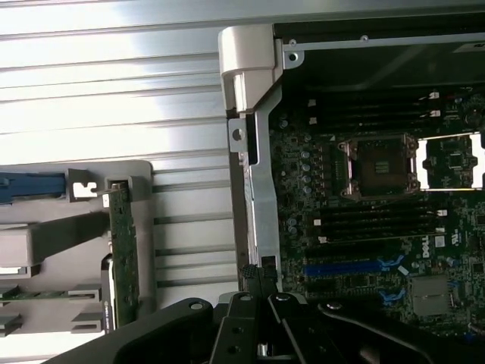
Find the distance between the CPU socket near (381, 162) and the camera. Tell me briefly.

The distance between the lens and the CPU socket near (381, 162) is 35.3 cm.

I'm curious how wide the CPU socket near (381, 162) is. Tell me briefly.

Width-wise, the CPU socket near (381, 162) comes in at 8.2 cm.

